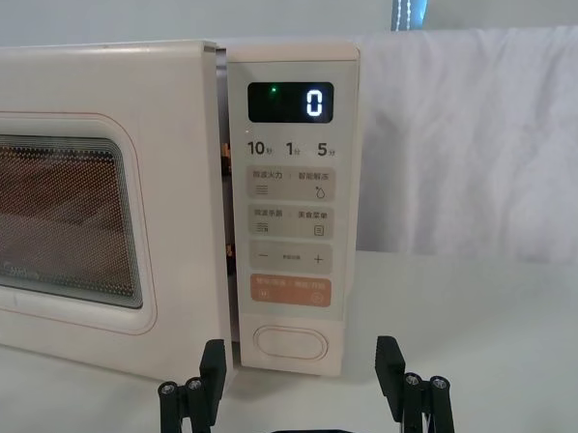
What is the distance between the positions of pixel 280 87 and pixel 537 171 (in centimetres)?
49.4

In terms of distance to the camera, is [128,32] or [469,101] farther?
[128,32]

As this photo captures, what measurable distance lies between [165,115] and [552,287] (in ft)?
1.566

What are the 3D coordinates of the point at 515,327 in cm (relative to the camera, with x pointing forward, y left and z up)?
(38.2, -22.9, -11.2)

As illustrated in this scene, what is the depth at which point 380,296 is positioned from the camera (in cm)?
43.6

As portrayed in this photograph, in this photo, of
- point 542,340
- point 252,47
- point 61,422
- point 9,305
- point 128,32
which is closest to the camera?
point 252,47

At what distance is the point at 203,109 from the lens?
0.690 ft

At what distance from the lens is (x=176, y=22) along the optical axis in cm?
82.1

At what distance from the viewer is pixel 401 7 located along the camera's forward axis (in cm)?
71.7

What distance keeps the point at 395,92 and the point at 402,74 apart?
0.025m

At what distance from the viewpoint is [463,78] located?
21.35 inches

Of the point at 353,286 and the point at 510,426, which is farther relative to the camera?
the point at 353,286

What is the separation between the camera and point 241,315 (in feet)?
0.948

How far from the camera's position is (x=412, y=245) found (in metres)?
0.627

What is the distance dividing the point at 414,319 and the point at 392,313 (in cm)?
2.2

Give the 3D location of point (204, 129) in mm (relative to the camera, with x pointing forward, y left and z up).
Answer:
(213, 47, 49)

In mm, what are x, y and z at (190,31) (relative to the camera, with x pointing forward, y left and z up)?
(821, 212, 400)

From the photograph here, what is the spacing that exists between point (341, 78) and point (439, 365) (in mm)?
256

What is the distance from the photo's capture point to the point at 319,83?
0.746 feet

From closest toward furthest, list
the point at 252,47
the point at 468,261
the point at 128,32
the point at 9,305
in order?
1. the point at 252,47
2. the point at 9,305
3. the point at 468,261
4. the point at 128,32

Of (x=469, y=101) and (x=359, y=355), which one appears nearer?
(x=359, y=355)

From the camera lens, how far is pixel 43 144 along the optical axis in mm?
258

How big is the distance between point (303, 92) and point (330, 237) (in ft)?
0.310
